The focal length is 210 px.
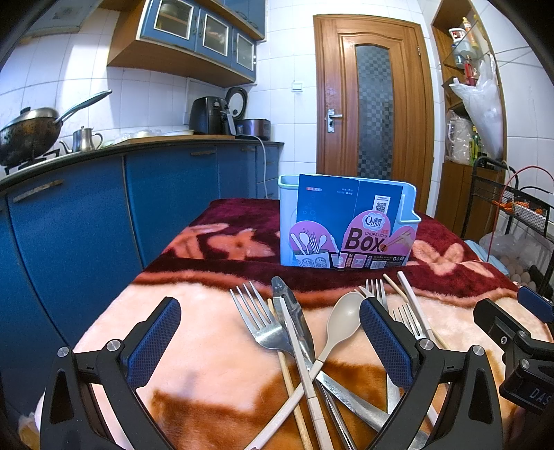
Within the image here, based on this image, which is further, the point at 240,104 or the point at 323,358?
the point at 240,104

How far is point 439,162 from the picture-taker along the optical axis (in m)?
1.079

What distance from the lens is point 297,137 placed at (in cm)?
146.0

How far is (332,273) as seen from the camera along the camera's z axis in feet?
0.796

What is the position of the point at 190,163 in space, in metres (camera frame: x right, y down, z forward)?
(-0.314, -0.283, 0.747)

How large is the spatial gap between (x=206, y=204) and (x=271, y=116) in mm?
1008

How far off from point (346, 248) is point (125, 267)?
631mm

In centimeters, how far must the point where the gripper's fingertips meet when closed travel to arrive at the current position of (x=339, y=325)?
7.0

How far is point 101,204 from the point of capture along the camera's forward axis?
1.449ft

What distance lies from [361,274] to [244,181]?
3.328ft

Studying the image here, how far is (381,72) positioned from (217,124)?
119.3 centimetres

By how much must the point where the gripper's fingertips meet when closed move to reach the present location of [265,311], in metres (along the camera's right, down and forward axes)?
(-0.006, 0.033, 0.054)

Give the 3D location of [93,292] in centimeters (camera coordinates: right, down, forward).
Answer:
(-51.5, 16.0, 43.7)

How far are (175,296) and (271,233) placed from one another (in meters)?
0.196

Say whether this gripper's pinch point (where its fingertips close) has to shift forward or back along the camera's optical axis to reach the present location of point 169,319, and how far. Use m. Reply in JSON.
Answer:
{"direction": "back", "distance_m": 0.039}

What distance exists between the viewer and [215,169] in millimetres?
899

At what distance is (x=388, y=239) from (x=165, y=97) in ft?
4.637

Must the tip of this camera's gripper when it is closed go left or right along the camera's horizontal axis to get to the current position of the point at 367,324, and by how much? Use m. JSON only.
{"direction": "right", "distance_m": 0.049}

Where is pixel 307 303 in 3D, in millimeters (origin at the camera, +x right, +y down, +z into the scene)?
(34, 64, 197)

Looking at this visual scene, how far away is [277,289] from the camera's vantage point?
0.215 metres

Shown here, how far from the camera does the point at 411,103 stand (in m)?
1.021

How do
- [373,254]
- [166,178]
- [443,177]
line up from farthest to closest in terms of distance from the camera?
[443,177]
[166,178]
[373,254]

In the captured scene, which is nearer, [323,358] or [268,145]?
[323,358]

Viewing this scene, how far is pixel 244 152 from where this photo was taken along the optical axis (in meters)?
1.094

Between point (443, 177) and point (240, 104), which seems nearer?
point (443, 177)

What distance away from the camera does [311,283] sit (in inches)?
8.82

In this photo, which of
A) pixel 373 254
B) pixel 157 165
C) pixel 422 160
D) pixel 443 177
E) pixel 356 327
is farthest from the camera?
pixel 422 160
